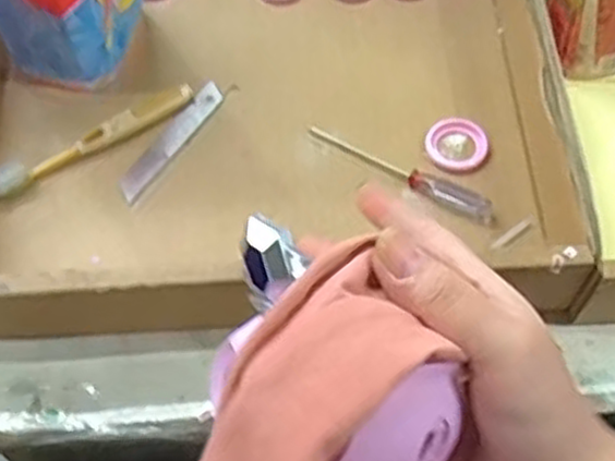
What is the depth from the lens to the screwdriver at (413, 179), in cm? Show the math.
Edge pixels: (308, 129), (494, 216)
True size across the line of sight: about 12.3 cm
Apparent size = sqrt((494 - 308)^2 + (216 - 129)^2) = 205 px
Focal length: about 820 px
Depth = focal length * true size / apparent size = 820 * 12.3 / 205 = 49.2 cm
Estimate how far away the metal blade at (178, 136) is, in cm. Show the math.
Edge pixels: (219, 88), (123, 197)
True size across the line of sight: about 9.1 cm
Apparent size = sqrt((219 - 123)^2 + (197 - 88)^2) = 145 px
Depth = focal length * true size / apparent size = 820 * 9.1 / 145 = 51.5 cm
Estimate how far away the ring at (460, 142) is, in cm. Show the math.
Edge pixels: (423, 147), (490, 147)
True size across the line of sight: about 4.1 cm
Apparent size = 490 - 423 = 67 px
Depth = focal length * true size / apparent size = 820 * 4.1 / 67 = 50.2 cm
